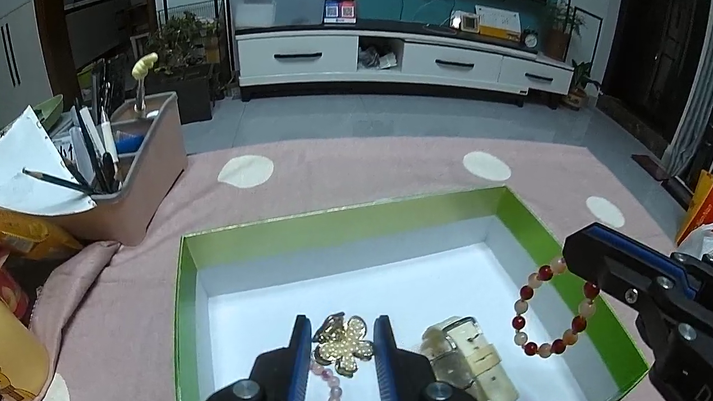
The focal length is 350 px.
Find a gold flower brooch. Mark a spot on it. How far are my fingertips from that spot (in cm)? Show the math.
Where the fingertips would meet: at (339, 327), depth ≈ 13.1 cm
Gold flower brooch: at (343, 345), depth ≈ 11.4 cm
Forward = object depth − fingertip depth = 11.4 − 13.1 = -1.7 cm
Right of the fingertips ≈ 0.1 cm
Down from the fingertips ≈ 0.2 cm
Distance = √(forward² + right² + down²) = √((-1.7)² + 0.1² + 0.2²) = 1.7 cm
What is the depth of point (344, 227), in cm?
26.0
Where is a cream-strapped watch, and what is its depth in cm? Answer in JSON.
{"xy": [469, 363], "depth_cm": 17.8}
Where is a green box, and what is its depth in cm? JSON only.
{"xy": [615, 324], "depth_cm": 17.7}
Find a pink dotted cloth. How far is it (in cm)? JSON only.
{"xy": [340, 174], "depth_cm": 41.1}
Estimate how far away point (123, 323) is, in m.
0.248
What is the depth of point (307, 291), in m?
0.281
